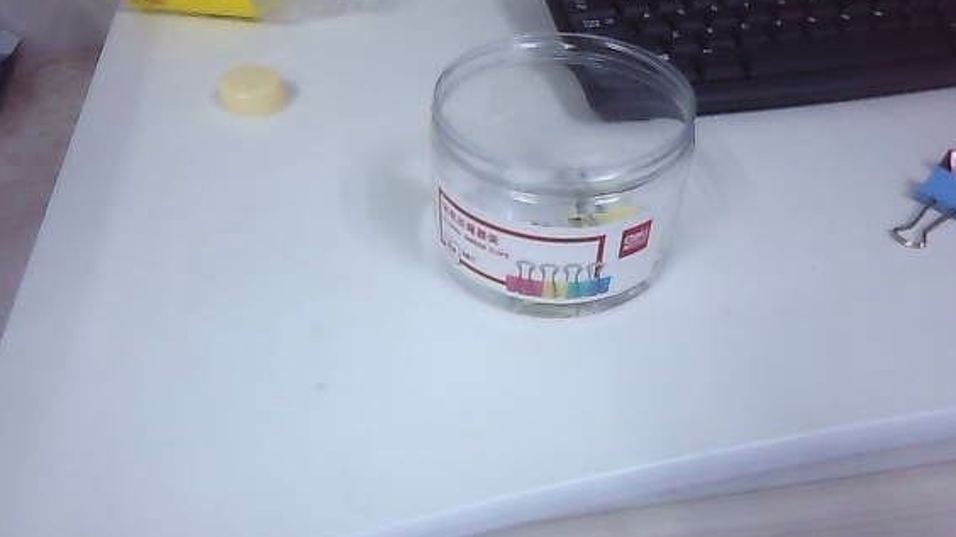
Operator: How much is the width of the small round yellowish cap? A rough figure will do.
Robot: about 33mm
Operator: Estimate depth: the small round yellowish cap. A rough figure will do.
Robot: about 402mm
